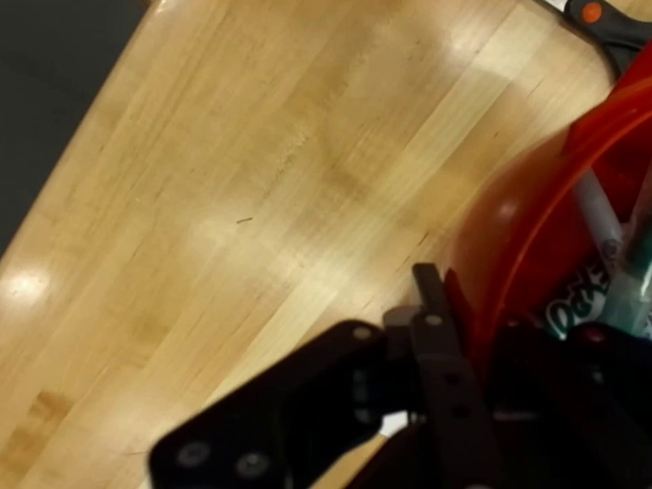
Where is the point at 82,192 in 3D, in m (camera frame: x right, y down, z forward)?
(-0.164, -0.035, 0.349)

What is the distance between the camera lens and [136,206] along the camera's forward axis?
0.348 meters

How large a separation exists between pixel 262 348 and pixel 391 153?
0.169 metres

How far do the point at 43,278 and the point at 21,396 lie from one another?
0.342ft

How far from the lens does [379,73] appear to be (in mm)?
314

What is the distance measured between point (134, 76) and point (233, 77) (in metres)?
0.063

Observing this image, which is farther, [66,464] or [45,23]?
[45,23]

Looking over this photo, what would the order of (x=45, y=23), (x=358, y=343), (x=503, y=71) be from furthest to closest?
(x=45, y=23)
(x=503, y=71)
(x=358, y=343)

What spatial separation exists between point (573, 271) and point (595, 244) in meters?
0.011

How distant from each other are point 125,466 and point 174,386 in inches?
3.53

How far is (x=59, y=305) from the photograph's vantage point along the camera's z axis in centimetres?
37.5

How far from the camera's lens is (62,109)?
1.132 meters

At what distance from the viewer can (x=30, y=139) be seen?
3.791ft

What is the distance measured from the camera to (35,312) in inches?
14.89

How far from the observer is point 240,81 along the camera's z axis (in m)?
0.321

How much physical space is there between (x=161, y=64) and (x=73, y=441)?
30.1 centimetres

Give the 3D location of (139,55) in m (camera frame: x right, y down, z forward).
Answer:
(-0.116, -0.119, 0.320)

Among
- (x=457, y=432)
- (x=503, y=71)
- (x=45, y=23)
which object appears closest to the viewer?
(x=457, y=432)

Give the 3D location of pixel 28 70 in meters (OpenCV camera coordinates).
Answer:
(-0.636, -0.373, 1.113)

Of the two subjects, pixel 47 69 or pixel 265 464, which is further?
pixel 47 69

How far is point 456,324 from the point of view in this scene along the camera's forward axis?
0.130m

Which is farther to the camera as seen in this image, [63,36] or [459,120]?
[63,36]

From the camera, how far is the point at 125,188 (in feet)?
1.133
